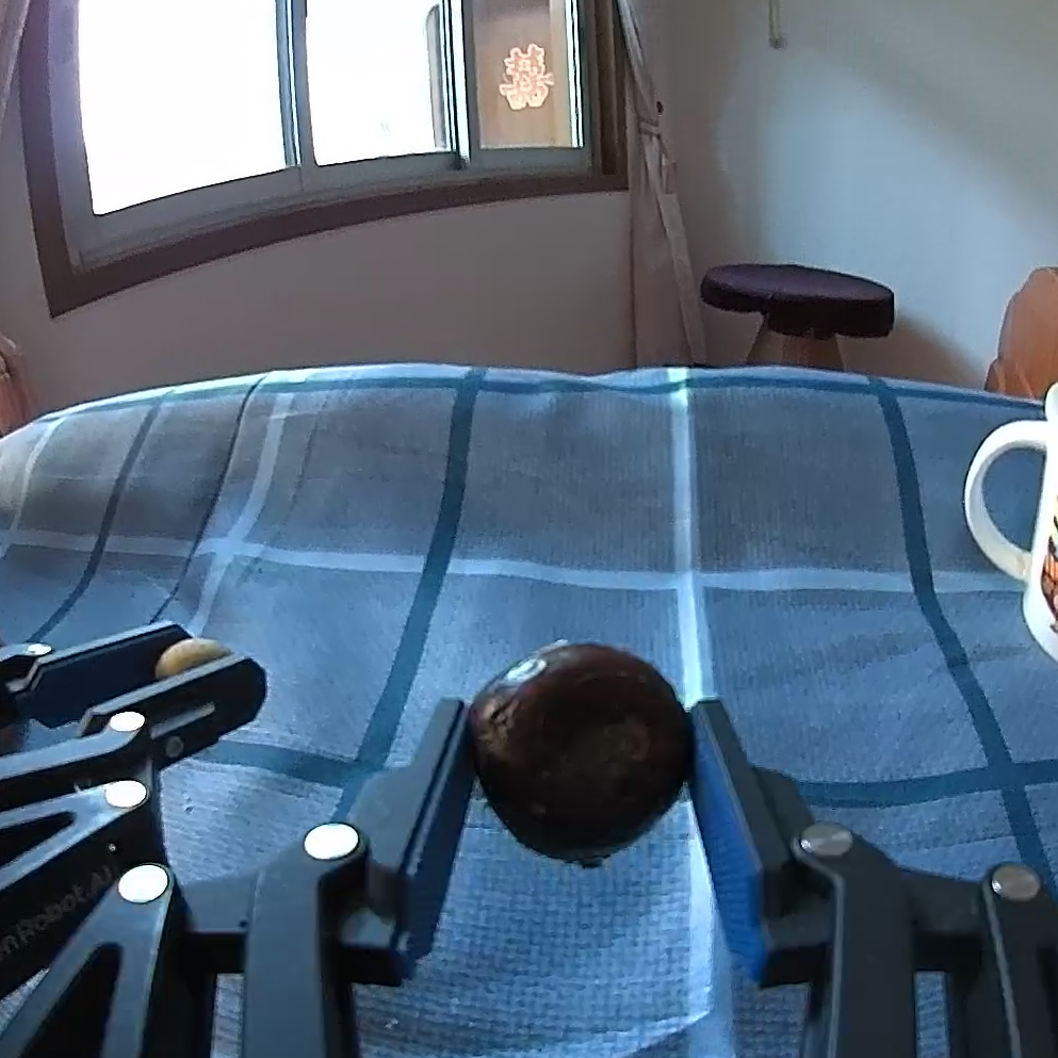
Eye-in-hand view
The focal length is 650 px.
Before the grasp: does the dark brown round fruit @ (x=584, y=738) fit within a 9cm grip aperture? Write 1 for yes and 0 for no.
1
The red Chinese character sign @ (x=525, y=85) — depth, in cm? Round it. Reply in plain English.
It's roughly 172cm from the lens.
